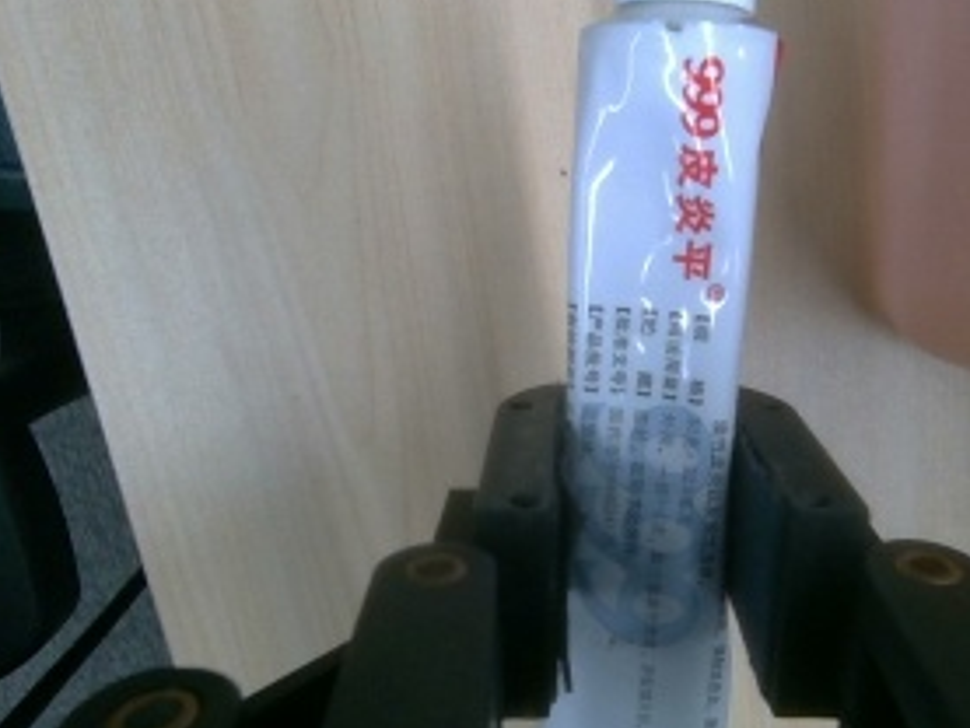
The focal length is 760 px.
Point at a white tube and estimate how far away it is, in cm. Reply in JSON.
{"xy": [681, 54], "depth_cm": 6.5}
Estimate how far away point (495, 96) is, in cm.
17.5
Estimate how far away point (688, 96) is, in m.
0.066
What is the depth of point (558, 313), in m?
0.188
